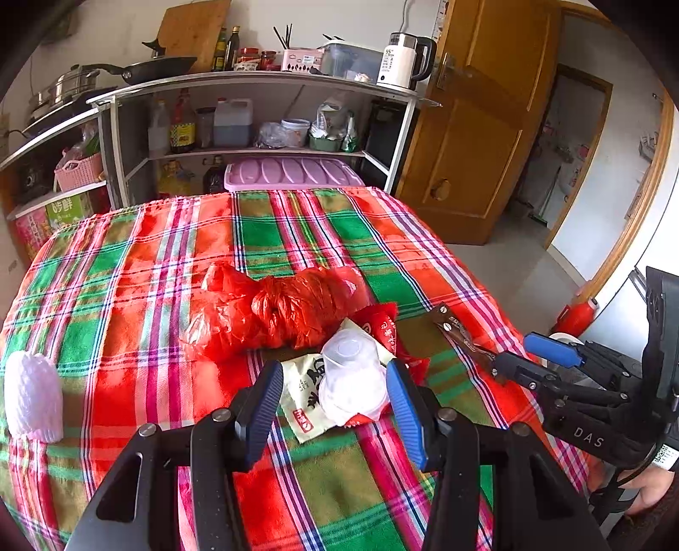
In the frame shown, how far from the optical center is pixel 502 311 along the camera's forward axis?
0.262 metres

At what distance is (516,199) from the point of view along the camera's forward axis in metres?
2.364

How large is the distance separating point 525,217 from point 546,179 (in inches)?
28.02

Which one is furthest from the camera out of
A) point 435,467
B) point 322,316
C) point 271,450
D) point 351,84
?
point 351,84

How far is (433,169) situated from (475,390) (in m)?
1.132

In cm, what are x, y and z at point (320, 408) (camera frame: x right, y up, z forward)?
(-1.0, -6.9, 15.2)

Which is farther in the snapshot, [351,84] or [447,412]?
[351,84]

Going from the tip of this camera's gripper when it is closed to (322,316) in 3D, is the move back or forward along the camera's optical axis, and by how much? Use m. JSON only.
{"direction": "forward", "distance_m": 0.034}

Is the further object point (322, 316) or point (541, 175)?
point (541, 175)

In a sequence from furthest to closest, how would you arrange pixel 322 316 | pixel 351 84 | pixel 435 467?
1. pixel 351 84
2. pixel 322 316
3. pixel 435 467

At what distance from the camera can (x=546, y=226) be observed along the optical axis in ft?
8.424

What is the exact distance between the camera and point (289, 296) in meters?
0.157

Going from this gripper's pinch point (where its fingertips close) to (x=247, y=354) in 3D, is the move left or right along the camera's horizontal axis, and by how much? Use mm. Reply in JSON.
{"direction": "left", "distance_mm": 61}

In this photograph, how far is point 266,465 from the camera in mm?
122

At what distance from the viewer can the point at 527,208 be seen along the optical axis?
7.883ft

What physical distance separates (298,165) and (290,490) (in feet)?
3.654

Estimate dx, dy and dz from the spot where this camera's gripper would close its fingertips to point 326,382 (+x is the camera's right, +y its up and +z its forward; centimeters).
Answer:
(-0.6, -1.5, 1.5)

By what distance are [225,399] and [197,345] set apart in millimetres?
38

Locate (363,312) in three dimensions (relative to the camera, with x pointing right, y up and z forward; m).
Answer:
(0.020, -0.012, 0.198)

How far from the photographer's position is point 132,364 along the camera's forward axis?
14.0 centimetres

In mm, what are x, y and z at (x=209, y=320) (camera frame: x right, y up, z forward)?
(-76, -14, 143)

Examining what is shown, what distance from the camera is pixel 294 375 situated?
0.160m

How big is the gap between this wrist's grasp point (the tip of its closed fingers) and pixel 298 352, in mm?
54

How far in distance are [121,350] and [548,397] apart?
29.4cm

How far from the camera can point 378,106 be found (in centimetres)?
101.2

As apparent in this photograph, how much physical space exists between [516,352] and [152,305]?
13.46 inches

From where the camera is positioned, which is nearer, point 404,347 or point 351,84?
point 404,347
